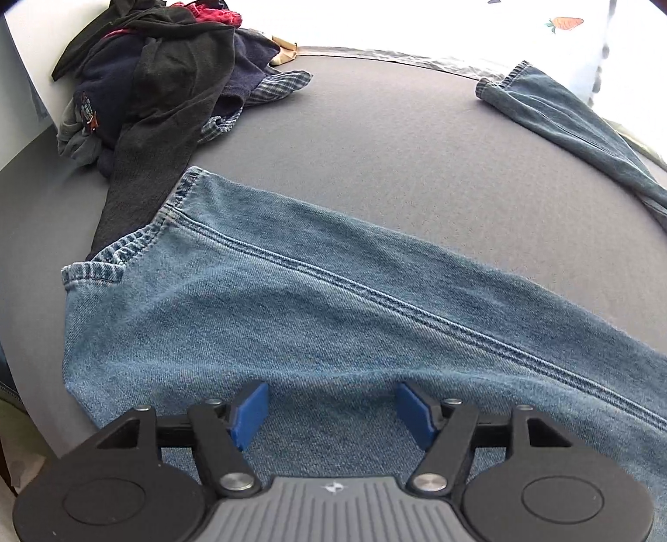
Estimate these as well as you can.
* **closer to camera (the point at (326, 43) vs the point at (502, 177)):** the point at (502, 177)
* **the point at (281, 470) depth from viewpoint:** 0.142 metres
* **the point at (443, 48) depth estimate:** 0.492 metres
* **further back: the point at (497, 409) or the point at (60, 263):** the point at (60, 263)
* **the point at (342, 384) depth from viewpoint:** 0.159 metres
